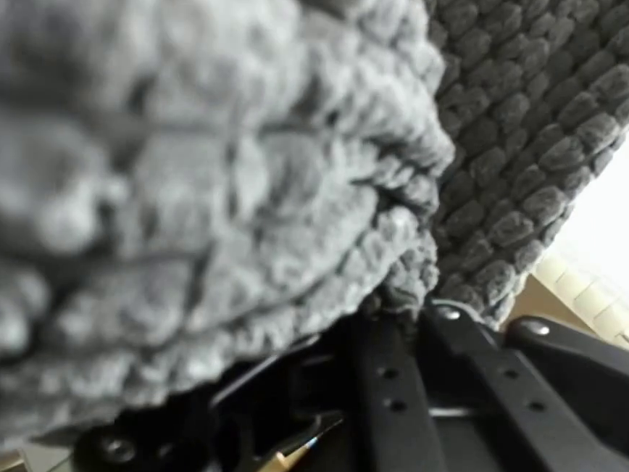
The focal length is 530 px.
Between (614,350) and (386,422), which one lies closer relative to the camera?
(386,422)

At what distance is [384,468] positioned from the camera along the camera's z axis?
0.239ft

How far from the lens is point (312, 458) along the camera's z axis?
0.284ft

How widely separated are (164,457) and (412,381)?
45 mm

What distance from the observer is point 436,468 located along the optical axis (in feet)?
0.243

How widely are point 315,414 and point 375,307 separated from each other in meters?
0.028

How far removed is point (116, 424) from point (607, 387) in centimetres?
9.4

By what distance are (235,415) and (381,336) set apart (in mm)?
35

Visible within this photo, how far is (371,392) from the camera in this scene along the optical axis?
0.093 m

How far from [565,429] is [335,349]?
4.8cm

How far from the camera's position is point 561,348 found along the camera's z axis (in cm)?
11.7

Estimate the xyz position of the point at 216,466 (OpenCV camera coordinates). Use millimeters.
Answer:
(-17, 39, 89)

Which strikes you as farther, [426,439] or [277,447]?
[277,447]

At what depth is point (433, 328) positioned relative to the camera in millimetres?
128

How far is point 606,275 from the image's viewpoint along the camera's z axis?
94.6cm

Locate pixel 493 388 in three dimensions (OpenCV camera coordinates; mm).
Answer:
(31, 27, 96)

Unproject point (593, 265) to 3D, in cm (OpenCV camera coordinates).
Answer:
(48.2, 5.0, 95.9)

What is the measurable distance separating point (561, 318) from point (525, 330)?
3.558ft

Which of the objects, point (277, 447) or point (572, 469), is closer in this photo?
point (572, 469)

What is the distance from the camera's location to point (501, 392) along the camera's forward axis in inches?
3.75

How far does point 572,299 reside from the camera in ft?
3.463
